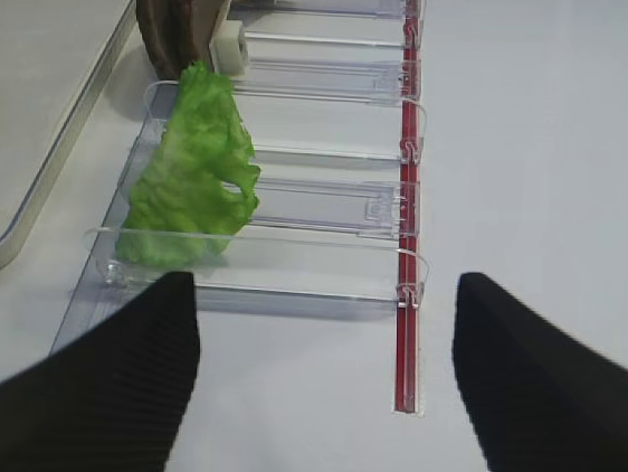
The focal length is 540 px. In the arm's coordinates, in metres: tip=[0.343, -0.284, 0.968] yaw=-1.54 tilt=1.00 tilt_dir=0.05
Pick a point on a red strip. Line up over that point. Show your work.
Red strip: pixel (410, 214)
Spot straight below the gripper: (335, 446)
Gap right in the image ≈ 0.048 m
Gap up in the image ≈ 0.132 m
Image right, in the arm's axes = (cos(yaw), sin(yaw)) = (cos(-1.54), sin(-1.54)) = (0.031, -1.000)
Image up, in the arm's axes = (-sin(yaw), cos(yaw)) = (1.000, 0.031)
Move = gap right × image right + gap up × image up = 0.048 × (0.031, -1.000) + 0.132 × (1.000, 0.031) = (0.133, -0.044) m
Target = tip + move = (0.343, -0.284) + (0.133, -0.044) = (0.476, -0.328) m
Length of the move = √(0.133² + (-0.044)²) = 0.140 m
Lined up to begin with (within 0.02 m)? 0.140 ≥ 0.02, so no
